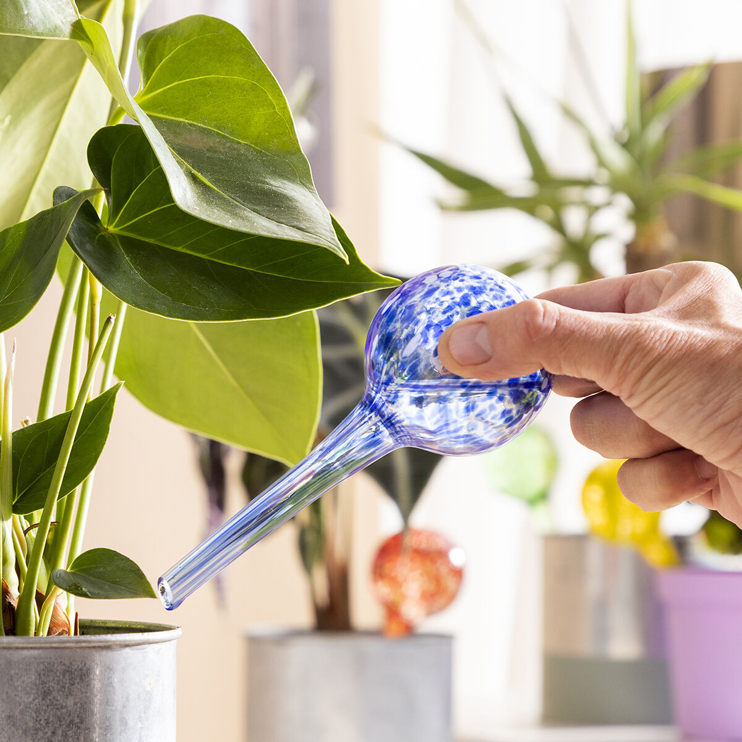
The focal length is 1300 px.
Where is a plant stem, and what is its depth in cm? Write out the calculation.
Position in the image: (53, 491)
Edges: (18, 634), (111, 315)
Span in the image = sqrt((111 - 18)^2 + (634 - 315)^2) = 332 px
Actual span ≈ 11.8 cm
Distance = focal length * actual span / span in the image = 1300 * 11.8 / 332 = 46.2 cm
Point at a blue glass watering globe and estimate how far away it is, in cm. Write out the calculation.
Position in the image: (389, 410)
Edges: (164, 603), (526, 294)
Span in the image = sqrt((526 - 164)^2 + (603 - 294)^2) = 476 px
Actual span ≈ 17.3 cm
Distance = focal length * actual span / span in the image = 1300 * 17.3 / 476 = 47.2 cm
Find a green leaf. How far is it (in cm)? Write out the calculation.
Position in the image: (198, 249)
Edges: (59, 196), (388, 285)
Span in the image = sqrt((388 - 59)^2 + (285 - 196)^2) = 341 px
Actual span ≈ 11.8 cm
Distance = focal length * actual span / span in the image = 1300 * 11.8 / 341 = 45.0 cm
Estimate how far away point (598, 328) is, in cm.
48.6
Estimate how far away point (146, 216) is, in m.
0.453
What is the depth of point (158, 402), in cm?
61.0
